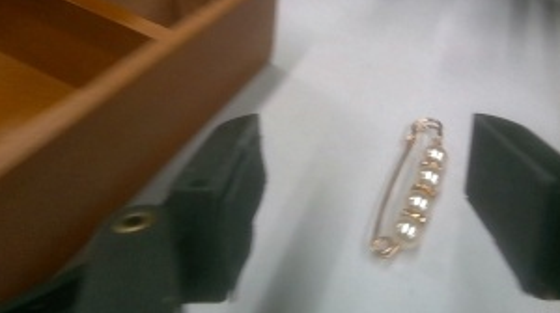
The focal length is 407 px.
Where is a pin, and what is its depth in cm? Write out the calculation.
Pixel: (409, 188)
Opposite edges: (391, 183), (435, 198)
Size in the image = √((435 − 391)² + (198 − 183)²) = 46 px
Real size ≈ 2.0 cm
Depth = focal length × real size / size in the image = 407 × 2.0 / 46 = 17.7 cm
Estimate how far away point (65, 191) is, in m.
0.114
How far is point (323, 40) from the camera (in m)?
0.238
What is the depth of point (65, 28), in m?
0.150
